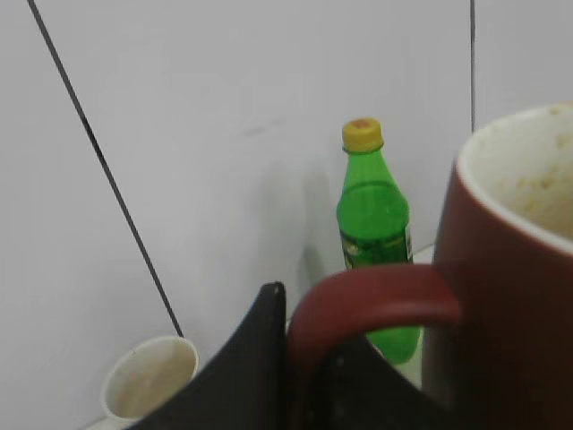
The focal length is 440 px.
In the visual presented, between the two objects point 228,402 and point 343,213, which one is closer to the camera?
point 228,402

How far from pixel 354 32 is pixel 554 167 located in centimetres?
35.4

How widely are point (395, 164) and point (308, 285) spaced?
170 millimetres

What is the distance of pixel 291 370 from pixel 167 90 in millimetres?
311

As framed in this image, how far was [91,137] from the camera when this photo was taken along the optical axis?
1.121 feet

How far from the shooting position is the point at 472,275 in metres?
0.071

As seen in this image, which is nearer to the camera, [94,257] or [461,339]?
[461,339]

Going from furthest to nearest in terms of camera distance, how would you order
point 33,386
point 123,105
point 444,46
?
point 444,46 > point 33,386 > point 123,105

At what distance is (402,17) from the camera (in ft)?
1.443

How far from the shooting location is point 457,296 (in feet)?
0.247

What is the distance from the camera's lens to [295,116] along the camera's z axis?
420mm

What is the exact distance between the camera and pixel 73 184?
0.350 meters

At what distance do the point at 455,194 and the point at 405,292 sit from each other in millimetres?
19

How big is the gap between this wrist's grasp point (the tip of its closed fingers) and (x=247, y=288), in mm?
354

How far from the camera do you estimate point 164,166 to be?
0.375 m

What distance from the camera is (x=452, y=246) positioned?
76mm

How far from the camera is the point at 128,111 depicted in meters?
0.347

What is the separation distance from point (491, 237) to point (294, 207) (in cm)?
39.1

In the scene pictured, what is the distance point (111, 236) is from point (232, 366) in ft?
1.091

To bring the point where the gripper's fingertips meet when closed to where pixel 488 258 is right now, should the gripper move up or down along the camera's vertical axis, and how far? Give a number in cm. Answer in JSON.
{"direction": "up", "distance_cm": 2.7}

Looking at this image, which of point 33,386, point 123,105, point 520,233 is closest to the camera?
point 520,233

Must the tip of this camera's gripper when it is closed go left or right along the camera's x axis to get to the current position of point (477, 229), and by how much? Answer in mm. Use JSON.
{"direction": "right", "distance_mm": 27}

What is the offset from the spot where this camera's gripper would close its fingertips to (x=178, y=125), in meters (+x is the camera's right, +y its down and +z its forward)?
(-0.093, -0.097, 0.248)

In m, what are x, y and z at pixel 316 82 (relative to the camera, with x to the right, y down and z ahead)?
(0.028, -0.112, 0.419)

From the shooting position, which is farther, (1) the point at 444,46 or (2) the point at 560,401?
(1) the point at 444,46

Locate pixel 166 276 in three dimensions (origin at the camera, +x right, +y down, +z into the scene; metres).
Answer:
(-0.114, 0.072, 0.417)

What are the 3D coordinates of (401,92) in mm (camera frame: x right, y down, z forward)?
(123, -115, 473)
